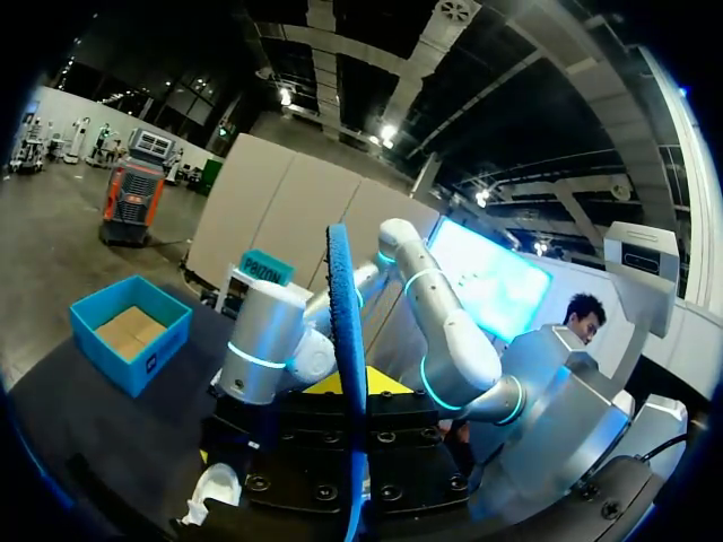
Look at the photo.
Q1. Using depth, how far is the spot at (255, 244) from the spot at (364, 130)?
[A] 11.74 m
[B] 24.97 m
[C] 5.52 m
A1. [C] 5.52 m

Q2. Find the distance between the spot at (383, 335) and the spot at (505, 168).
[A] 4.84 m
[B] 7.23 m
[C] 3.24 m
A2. [A] 4.84 m

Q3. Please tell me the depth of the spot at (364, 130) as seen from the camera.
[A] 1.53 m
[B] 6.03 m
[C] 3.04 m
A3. [B] 6.03 m

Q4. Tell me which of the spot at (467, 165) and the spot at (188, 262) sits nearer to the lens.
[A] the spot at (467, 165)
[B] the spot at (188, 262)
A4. [B] the spot at (188, 262)

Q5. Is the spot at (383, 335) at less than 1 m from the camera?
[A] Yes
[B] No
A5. [B] No

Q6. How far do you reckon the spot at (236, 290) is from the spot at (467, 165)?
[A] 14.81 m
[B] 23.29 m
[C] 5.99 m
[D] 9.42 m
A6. [C] 5.99 m

